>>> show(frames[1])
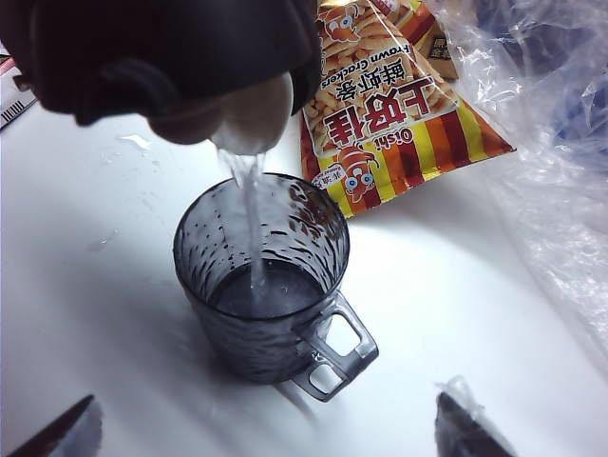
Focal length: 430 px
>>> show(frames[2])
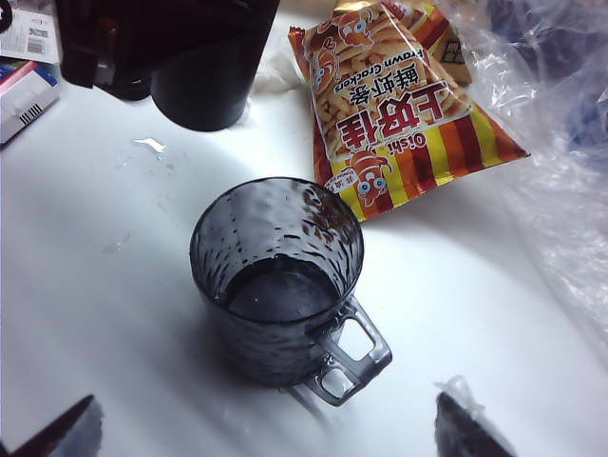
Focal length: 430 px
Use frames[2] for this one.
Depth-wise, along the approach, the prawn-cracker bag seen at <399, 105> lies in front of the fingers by 0.239 metres.
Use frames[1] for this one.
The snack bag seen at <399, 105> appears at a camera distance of 0.298 metres.
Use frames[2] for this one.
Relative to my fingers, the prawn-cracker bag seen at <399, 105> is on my right.
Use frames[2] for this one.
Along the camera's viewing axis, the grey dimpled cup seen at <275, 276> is 0.277 metres out.
